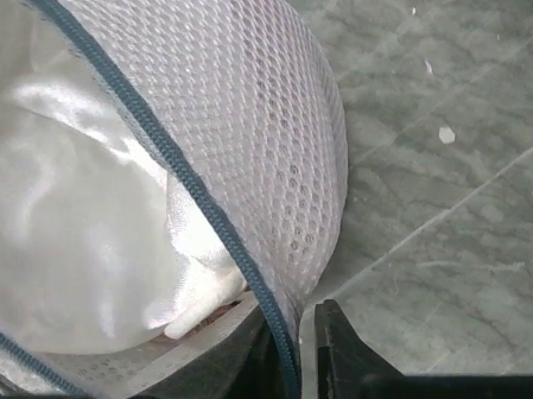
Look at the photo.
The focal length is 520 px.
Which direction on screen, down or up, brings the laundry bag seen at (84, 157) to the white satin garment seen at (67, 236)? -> down
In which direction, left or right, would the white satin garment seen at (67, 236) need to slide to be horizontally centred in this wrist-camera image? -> right
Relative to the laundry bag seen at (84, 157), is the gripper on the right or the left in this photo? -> right
